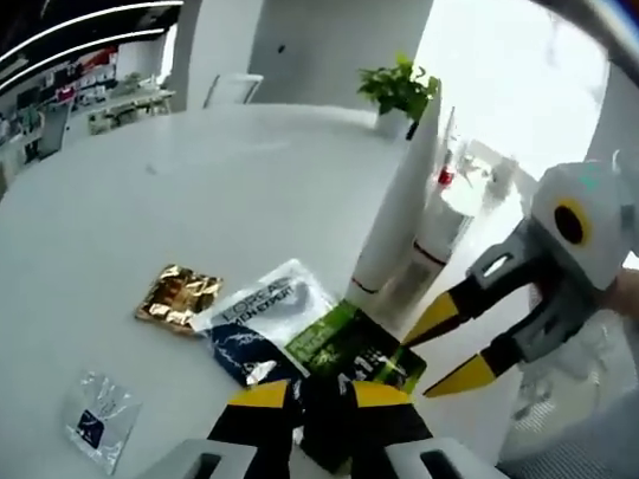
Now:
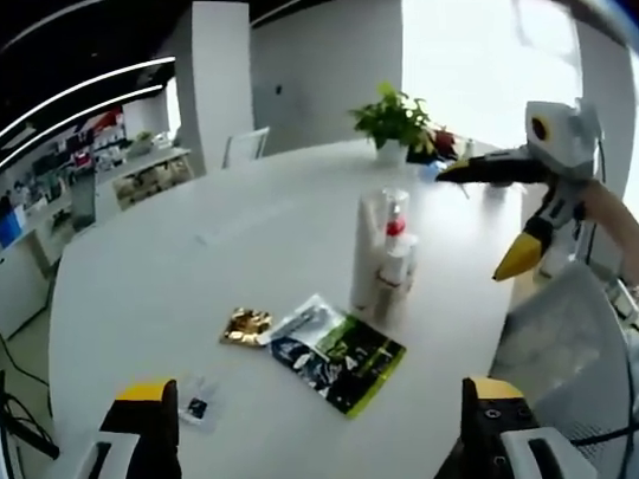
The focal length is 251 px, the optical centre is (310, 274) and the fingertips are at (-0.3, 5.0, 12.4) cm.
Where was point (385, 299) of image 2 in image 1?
[414, 282]
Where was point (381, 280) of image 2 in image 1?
[418, 251]
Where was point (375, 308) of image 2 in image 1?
[393, 293]
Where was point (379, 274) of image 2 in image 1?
[415, 241]
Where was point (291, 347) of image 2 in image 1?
[245, 342]
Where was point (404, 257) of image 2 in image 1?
[468, 218]
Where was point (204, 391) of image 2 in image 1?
[102, 402]
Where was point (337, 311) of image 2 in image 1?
[327, 291]
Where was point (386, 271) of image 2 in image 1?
[429, 237]
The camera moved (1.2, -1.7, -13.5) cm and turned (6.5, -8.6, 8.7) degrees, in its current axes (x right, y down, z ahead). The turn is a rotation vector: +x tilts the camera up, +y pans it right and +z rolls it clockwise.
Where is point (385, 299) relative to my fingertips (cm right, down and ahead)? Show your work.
In image 1: (414, 282)
Lens distortion: small
Corrected for the turn = (414, 282) rotated by (-6.5, 8.6, -8.7) degrees = (465, 292)
Parallax in x = 465 - 385 = 80 px
Pixels from centre = 465 - 310 = 155 px
Depth = (focal length · move right - pixels from centre · move ahead) / parallax = (251 · 1.2 - 155 · (-13.5)) / 80 = (301.2 - (-2092.5)) / 80 = 2393.7 / 80 = 29.9 cm
Right of the camera ≈ 9.2 cm
Down from the camera ≈ 3.1 cm
From the fingertips = (right, down, depth) - fingertips = (9.2, 3.1, 29.9) - (-0.3, 5.0, 12.4) = (9.5, -1.9, 17.5) cm
Between the fingers? no
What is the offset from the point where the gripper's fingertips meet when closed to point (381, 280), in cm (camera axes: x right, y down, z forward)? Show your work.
In image 1: (418, 251)
Lens distortion: small
Corrected for the turn = (418, 251) rotated by (-6.5, 8.6, -8.7) degrees = (462, 259)
Parallax in x = 462 - 381 = 81 px
Pixels from centre = 462 - 310 = 152 px
Depth = (focal length · move right - pixels from centre · move ahead) / parallax = (251 · 1.2 - 152 · (-13.5)) / 81 = (301.2 - (-2052)) / 81 = 2353.2 / 81 = 29.1 cm
Right of the camera ≈ 8.4 cm
Down from the camera ≈ 0.8 cm
From the fingertips = (right, down, depth) - fingertips = (8.4, 0.8, 29.1) - (-0.3, 5.0, 12.4) = (8.7, -4.2, 16.7) cm
Between the fingers? no
